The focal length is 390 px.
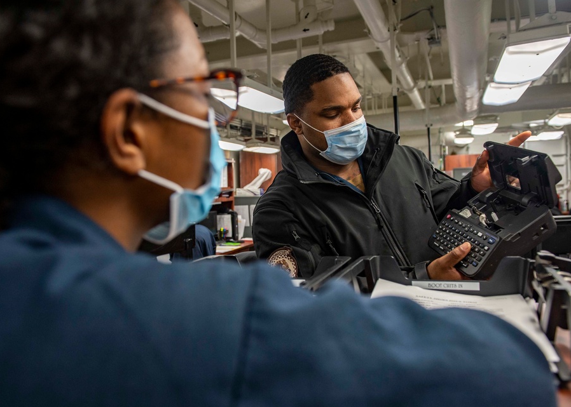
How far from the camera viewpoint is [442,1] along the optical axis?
3.89 m

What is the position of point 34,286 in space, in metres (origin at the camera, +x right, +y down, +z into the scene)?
(-0.19, 0.06, 0.30)

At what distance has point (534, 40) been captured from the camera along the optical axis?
2.10 metres

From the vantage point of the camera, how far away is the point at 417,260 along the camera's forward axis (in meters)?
1.31

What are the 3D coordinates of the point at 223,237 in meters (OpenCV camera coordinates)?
(-0.75, 0.42, 4.73)

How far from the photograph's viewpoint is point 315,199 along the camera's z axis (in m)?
1.32

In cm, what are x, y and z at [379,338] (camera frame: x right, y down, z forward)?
(8, 11, 32)

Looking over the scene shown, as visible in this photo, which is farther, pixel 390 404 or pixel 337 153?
pixel 337 153

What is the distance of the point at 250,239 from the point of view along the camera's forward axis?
197 inches

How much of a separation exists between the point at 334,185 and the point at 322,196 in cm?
6

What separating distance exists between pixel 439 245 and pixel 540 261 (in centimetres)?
40

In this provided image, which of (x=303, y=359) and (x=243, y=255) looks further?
(x=243, y=255)

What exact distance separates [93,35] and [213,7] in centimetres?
287

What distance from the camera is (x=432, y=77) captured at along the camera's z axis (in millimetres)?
6080

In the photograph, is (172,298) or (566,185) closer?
(172,298)

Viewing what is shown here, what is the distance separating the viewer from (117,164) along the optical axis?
42 cm

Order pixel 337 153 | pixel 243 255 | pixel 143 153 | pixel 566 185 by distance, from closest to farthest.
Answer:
pixel 143 153, pixel 243 255, pixel 337 153, pixel 566 185

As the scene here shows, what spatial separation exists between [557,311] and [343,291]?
1.24 ft

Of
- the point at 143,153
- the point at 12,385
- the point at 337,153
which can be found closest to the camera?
the point at 12,385

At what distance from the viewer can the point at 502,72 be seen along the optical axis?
2.54 meters

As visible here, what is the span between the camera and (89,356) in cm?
29

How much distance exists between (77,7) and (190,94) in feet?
0.49

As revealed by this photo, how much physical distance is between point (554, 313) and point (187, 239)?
2.98ft
